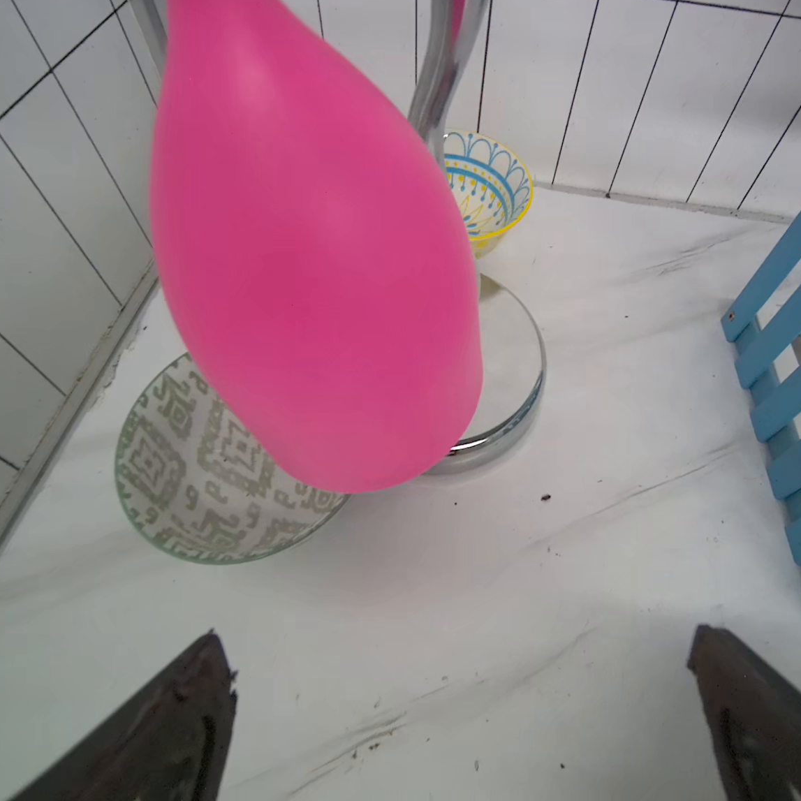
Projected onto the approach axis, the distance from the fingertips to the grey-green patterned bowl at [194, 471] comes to 14 centimetres.
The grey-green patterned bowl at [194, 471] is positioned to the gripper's left.
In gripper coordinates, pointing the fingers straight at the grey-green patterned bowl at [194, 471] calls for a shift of 13 centimetres to the left and 6 centimetres down.
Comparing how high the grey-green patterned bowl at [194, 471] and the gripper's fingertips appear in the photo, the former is higher.
